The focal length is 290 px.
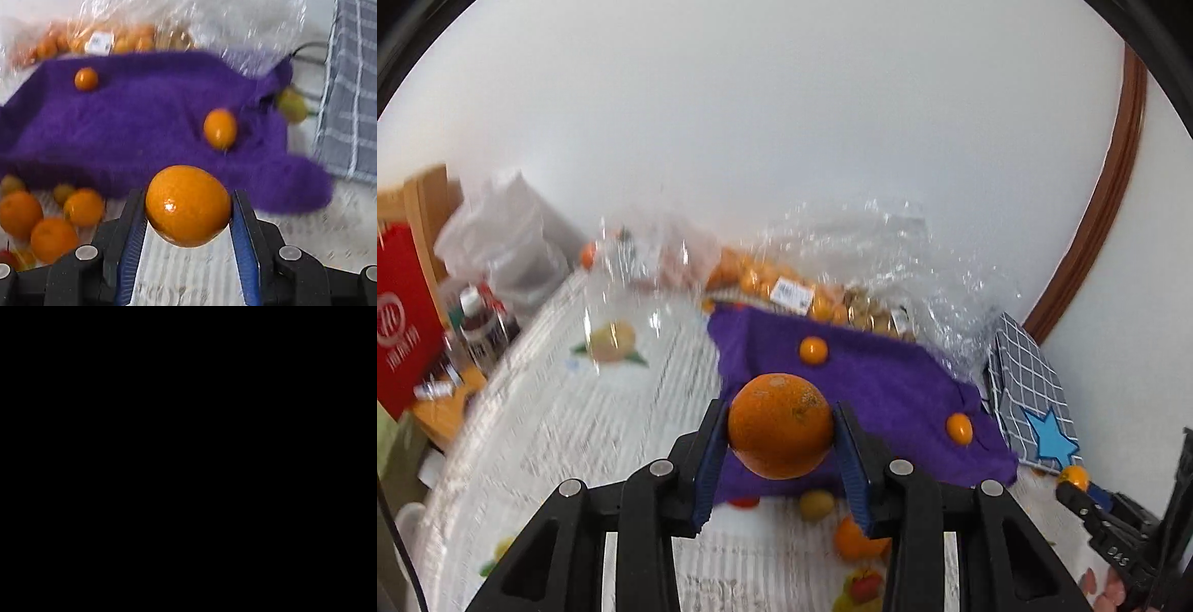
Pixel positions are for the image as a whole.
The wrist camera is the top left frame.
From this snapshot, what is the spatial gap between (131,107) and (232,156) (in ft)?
0.472

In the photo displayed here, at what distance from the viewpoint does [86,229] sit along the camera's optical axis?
240mm

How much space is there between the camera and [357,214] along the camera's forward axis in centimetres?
21.8

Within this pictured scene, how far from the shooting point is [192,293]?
19.5 cm

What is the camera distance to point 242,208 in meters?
0.103

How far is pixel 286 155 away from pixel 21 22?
0.502 meters

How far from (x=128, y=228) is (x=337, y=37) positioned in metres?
0.374

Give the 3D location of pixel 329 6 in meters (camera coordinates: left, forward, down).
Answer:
(-0.269, 0.457, -0.272)

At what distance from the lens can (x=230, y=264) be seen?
0.682ft

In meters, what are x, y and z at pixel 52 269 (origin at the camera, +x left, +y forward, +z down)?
(0.036, 0.068, 0.032)

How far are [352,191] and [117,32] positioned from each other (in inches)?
16.36

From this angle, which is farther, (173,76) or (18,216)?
(173,76)

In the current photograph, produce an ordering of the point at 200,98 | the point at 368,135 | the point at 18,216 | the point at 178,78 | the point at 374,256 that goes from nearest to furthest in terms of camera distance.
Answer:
1. the point at 374,256
2. the point at 18,216
3. the point at 368,135
4. the point at 200,98
5. the point at 178,78

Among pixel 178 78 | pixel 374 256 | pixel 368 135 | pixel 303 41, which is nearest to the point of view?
pixel 374 256

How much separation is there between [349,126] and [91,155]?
270mm

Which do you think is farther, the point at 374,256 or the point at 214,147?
the point at 214,147

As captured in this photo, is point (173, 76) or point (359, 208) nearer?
point (359, 208)

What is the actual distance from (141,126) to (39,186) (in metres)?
0.128

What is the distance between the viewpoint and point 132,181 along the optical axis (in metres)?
0.242

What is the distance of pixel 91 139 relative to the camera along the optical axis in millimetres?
316

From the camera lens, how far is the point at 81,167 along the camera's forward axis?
24.0 centimetres

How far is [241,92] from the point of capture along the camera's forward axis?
0.343 meters

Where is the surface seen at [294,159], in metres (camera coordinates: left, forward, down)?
(-0.083, 0.221, 0.006)
